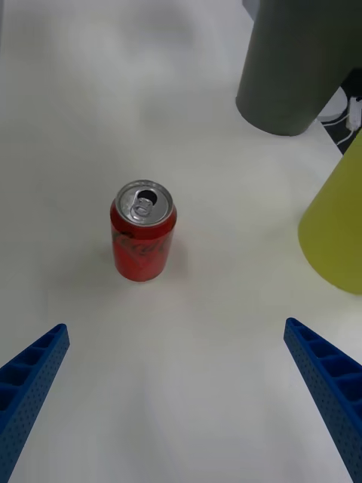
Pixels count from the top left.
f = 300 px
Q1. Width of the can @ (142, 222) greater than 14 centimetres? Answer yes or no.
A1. No.

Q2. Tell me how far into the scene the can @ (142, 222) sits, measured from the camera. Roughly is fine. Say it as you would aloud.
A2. Twenty-seven centimetres.

